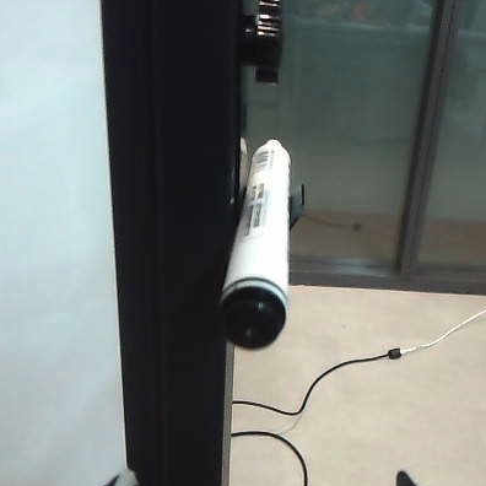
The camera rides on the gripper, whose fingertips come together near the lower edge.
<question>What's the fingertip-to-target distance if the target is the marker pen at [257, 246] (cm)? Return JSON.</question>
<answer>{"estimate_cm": 5.9}</answer>
